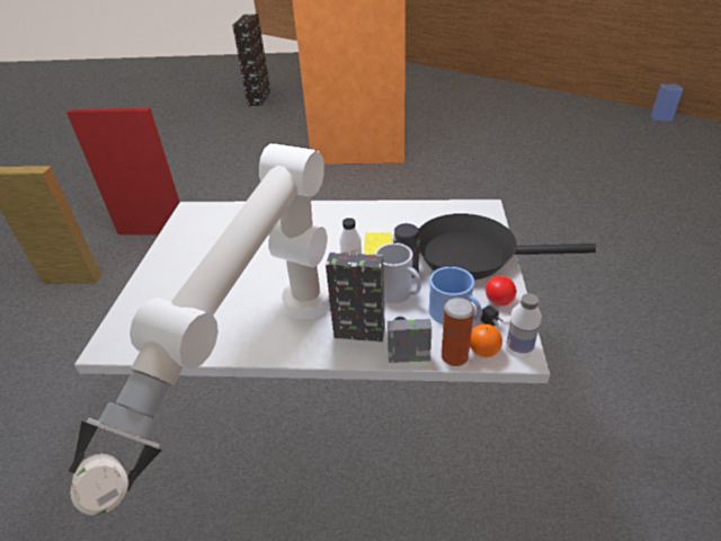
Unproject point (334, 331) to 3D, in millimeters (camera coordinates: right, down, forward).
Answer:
(-54, 124, 1031)

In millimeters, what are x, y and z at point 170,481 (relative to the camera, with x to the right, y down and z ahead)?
(-591, 658, 1587)

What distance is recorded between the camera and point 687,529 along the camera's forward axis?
1.402 metres

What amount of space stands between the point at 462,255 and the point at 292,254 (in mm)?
449

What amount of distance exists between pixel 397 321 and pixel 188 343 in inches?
15.26

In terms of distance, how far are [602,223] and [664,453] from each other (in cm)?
129.4

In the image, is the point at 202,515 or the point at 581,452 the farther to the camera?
the point at 581,452

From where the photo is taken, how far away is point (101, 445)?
5.579ft

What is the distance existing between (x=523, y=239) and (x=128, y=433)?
7.053 feet

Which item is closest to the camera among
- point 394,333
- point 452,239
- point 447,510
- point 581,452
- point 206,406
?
point 394,333

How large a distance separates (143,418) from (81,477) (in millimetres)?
101

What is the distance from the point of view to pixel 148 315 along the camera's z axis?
0.721 m

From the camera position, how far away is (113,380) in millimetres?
1919

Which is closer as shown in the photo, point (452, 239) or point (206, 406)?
point (452, 239)

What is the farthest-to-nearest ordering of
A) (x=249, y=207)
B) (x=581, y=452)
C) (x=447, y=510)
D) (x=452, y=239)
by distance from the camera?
1. (x=581, y=452)
2. (x=447, y=510)
3. (x=452, y=239)
4. (x=249, y=207)

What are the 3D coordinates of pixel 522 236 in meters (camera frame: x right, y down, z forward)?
(0.796, -0.169, 2.510)

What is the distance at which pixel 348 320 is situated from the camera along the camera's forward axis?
1.004 metres

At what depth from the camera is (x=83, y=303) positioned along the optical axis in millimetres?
2274

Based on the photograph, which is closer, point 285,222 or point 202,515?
point 285,222

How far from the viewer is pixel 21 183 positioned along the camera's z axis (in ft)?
6.748

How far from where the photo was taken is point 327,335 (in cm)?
105.2

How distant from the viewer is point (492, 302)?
1077 millimetres

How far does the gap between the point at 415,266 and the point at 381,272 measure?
0.820 feet
